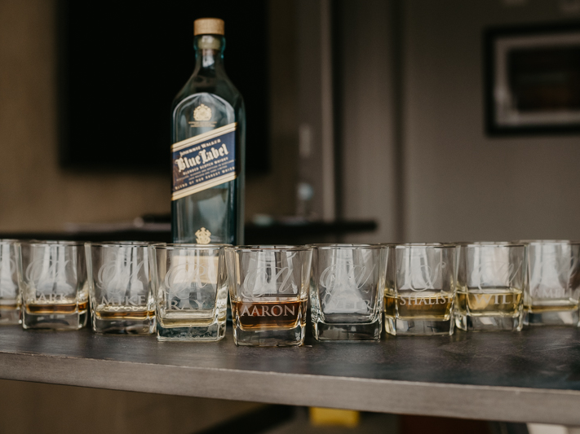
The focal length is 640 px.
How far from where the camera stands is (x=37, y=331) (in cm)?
72

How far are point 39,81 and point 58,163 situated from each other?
29cm

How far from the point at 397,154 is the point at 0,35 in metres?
2.79

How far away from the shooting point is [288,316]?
25.0 inches

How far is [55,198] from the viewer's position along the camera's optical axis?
2254 millimetres

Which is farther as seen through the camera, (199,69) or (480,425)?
(480,425)

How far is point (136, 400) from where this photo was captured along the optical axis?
8.14 ft

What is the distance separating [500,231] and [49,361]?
3880 mm

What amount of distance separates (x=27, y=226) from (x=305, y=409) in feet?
6.08

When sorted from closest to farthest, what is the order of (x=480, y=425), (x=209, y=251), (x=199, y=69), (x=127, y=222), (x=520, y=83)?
1. (x=209, y=251)
2. (x=199, y=69)
3. (x=480, y=425)
4. (x=127, y=222)
5. (x=520, y=83)

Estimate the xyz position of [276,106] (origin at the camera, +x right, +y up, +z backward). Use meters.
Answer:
(-0.08, 0.69, -3.97)

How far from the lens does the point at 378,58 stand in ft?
13.9

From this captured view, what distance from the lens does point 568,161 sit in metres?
4.00

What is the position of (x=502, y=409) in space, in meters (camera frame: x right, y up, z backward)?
(0.16, -0.14, -0.47)

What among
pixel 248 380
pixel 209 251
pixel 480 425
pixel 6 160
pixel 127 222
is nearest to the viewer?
pixel 248 380

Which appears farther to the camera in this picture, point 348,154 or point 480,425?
point 348,154

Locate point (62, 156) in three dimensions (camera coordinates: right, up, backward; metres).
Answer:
(-0.82, 0.22, -2.26)

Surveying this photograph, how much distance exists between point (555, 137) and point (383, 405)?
13.0 ft

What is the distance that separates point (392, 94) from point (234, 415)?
7.69ft

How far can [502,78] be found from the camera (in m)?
4.14

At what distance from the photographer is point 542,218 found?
405cm

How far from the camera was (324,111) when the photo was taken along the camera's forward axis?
4.06 meters
